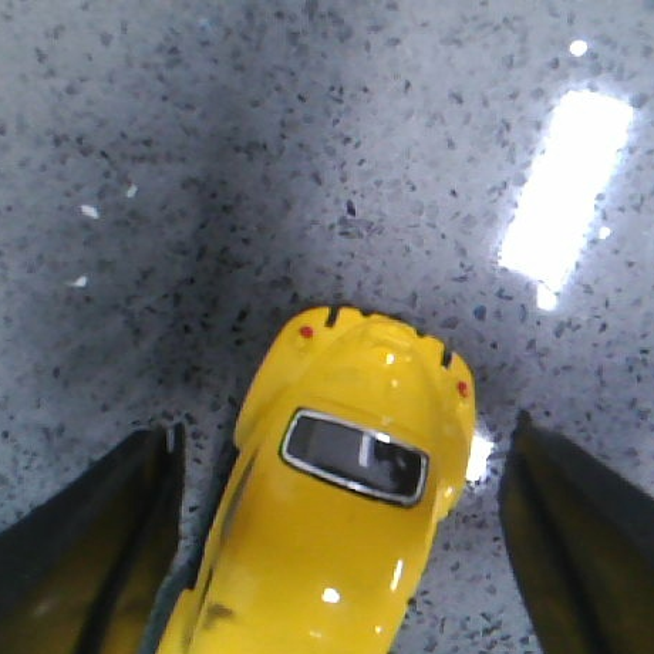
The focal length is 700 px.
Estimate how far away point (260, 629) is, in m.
0.123
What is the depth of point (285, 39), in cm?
14.3
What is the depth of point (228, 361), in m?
0.157
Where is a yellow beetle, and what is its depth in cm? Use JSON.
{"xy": [356, 420], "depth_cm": 12.7}
